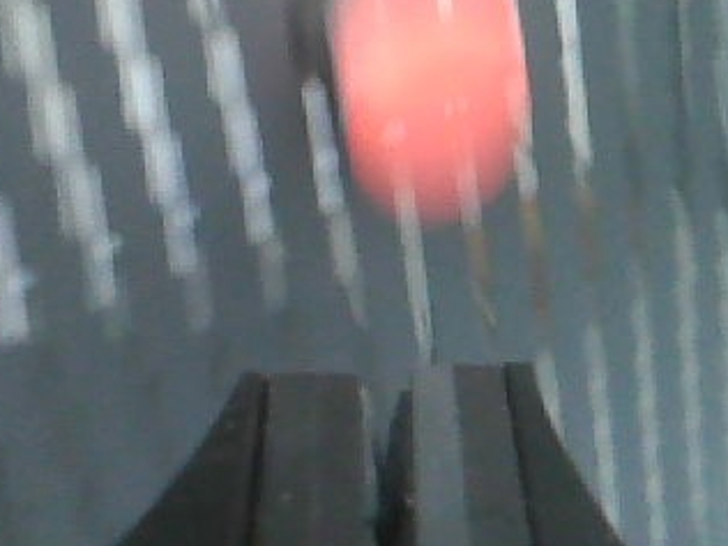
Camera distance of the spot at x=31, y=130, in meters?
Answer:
0.193 m
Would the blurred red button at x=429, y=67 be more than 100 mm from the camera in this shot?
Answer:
Yes
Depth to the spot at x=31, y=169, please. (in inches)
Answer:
7.7 in
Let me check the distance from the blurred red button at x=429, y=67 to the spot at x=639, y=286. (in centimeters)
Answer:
10.9 cm
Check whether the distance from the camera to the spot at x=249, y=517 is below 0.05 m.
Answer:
No
